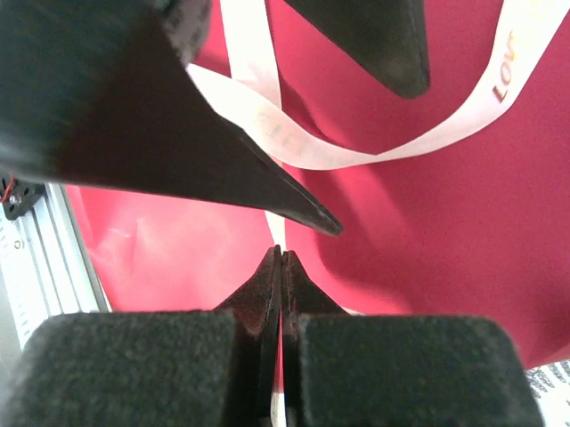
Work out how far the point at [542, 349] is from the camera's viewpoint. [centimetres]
Maybe 14.1 cm.
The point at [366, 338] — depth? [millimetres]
Maybe 33 mm.
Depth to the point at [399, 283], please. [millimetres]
163 mm.
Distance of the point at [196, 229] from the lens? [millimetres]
Depth: 210 mm.
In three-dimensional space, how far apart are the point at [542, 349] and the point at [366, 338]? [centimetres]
Around 15.2 cm.
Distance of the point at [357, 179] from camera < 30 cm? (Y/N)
Y
